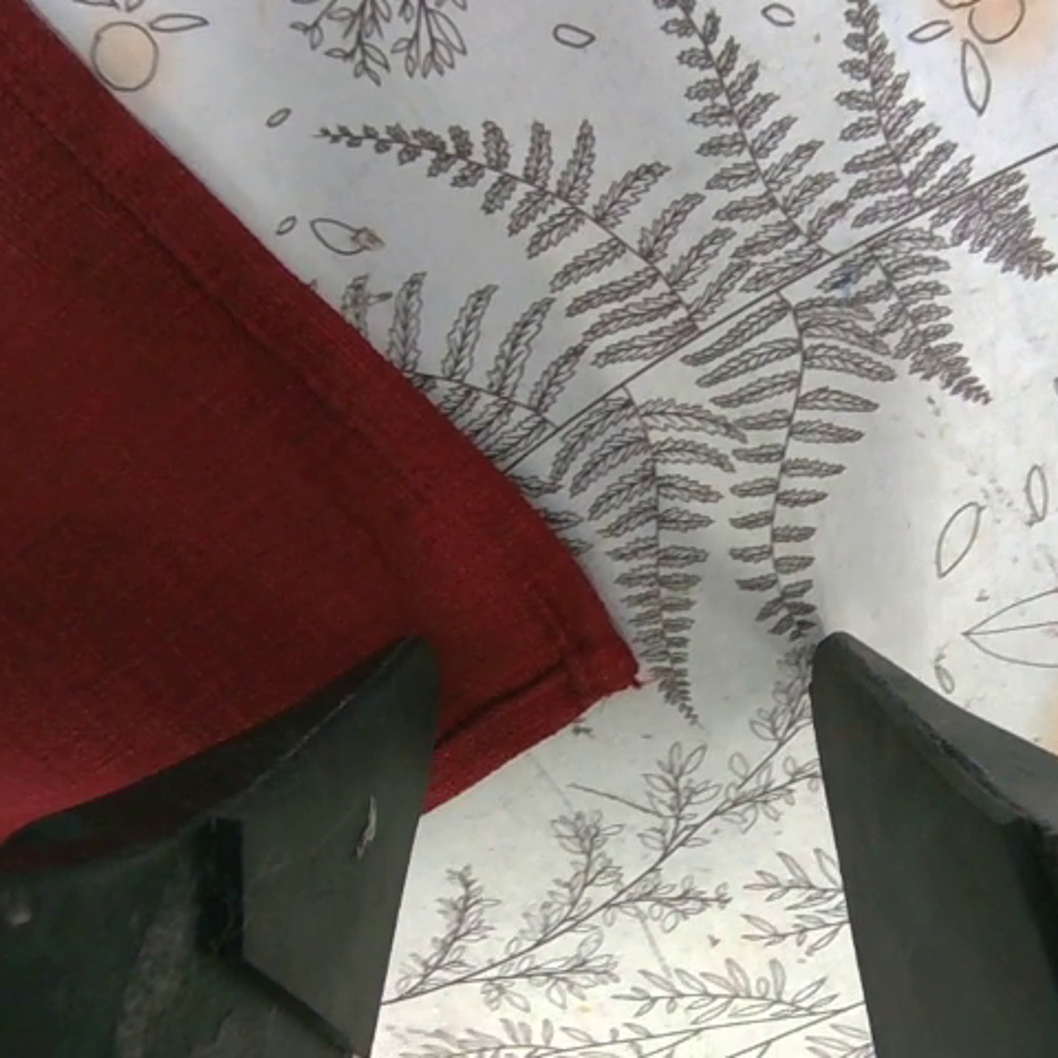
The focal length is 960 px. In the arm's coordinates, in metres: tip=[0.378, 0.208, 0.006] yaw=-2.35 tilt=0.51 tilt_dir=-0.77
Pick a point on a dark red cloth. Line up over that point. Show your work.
Dark red cloth: at (84, 501)
Where the gripper would land: (623, 654)
Error right in the image ≈ -0.078 m
Error up in the image ≈ 0.027 m
Image right, in the arm's axes = (cos(yaw), sin(yaw)) = (cos(-2.35), sin(-2.35)) = (-0.703, -0.711)
Image up, in the arm's axes = (-sin(yaw), cos(yaw)) = (0.711, -0.703)
Move = error right * image right + error up * image up = -0.078 * (-0.703, -0.711) + 0.027 * (0.711, -0.703) = (0.074, 0.036) m
New position = tip + move = (0.378, 0.208) + (0.074, 0.036) = (0.452, 0.244) m
Length of the move = sqrt(0.074^2 + 0.036^2) = 0.082 m
Already lined up (within 0.02 m)? 0.082 >= 0.02, so no
